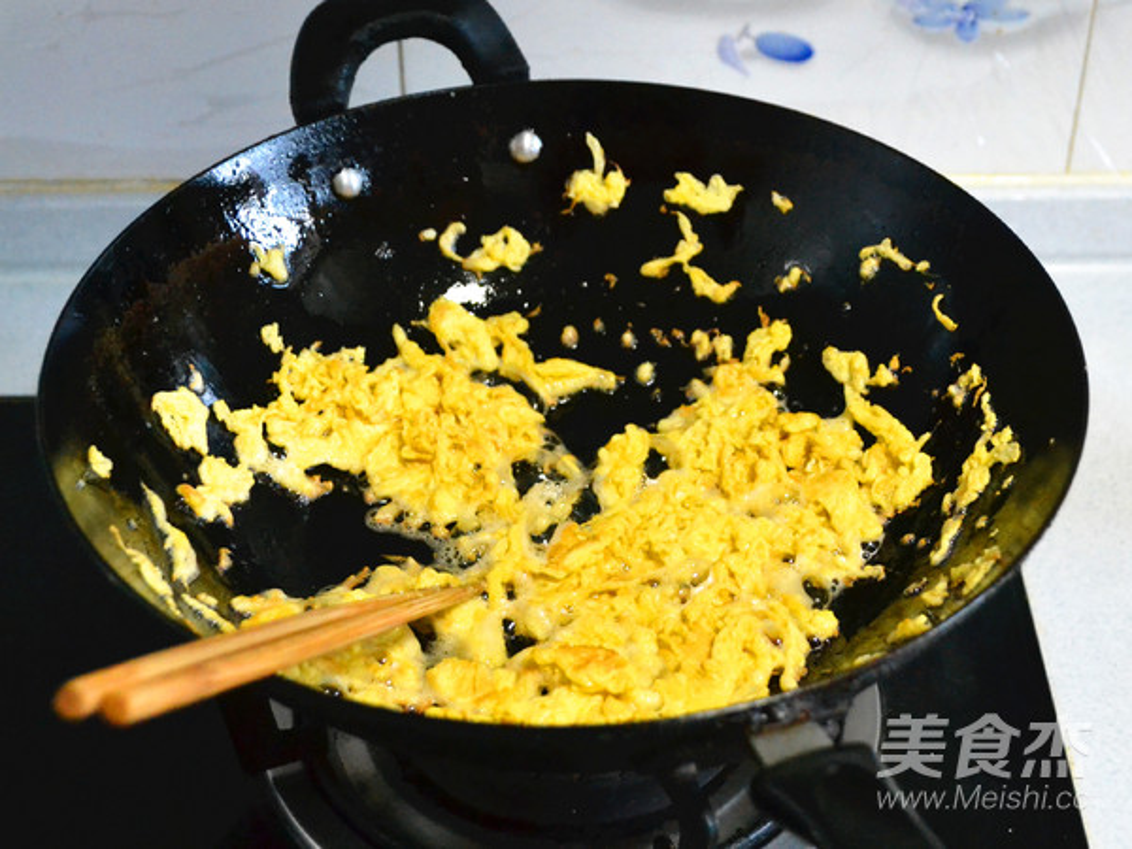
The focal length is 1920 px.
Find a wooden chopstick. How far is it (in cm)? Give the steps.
Pixel: (238, 655)
Endpoints: (57, 712), (480, 587)
Span in the image = √((480 - 57)² + (712 - 587)²) = 441 px
True span ≈ 12.5 cm
Depth = focal length × true span / span in the image = 1920 × 12.5 / 441 = 54.4 cm
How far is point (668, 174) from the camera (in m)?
0.78
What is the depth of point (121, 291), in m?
0.70
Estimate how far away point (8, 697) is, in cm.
69.7
